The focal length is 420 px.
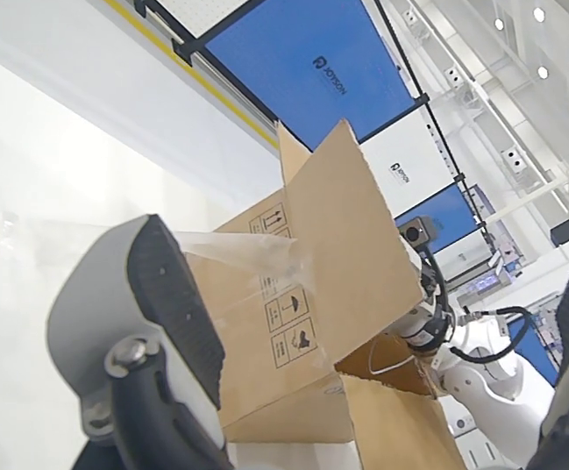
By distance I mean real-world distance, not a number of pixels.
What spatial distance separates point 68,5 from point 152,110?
49.8 cm

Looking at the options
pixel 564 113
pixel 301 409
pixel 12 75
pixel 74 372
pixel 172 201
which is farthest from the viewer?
pixel 564 113

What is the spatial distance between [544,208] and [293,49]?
7.804 meters

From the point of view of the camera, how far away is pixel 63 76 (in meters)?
1.602

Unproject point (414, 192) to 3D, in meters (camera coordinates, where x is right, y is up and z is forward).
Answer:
(1.401, 0.464, 4.395)

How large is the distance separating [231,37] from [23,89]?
7.666 feet

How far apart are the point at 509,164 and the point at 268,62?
297.31 inches

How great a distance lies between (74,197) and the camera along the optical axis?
482 millimetres

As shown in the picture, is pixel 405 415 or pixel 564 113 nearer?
pixel 405 415

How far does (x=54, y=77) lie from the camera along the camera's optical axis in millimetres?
1558

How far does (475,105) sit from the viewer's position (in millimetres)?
8930

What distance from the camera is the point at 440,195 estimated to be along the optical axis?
4566mm

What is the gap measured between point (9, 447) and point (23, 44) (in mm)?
1569

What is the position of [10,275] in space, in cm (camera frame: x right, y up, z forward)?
(-21.8, -3.3, 38.1)

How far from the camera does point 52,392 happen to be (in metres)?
0.356

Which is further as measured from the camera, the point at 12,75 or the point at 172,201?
the point at 172,201

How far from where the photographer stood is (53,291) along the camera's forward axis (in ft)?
1.327

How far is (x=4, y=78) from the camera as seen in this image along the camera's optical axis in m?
0.482

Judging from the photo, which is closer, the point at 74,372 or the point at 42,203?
the point at 74,372

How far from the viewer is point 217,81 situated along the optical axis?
2840 mm

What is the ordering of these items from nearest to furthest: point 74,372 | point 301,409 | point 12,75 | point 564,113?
point 74,372 < point 301,409 < point 12,75 < point 564,113

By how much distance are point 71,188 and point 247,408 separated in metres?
0.293

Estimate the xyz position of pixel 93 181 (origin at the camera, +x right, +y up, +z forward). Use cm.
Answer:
(-21.2, 6.1, 51.6)
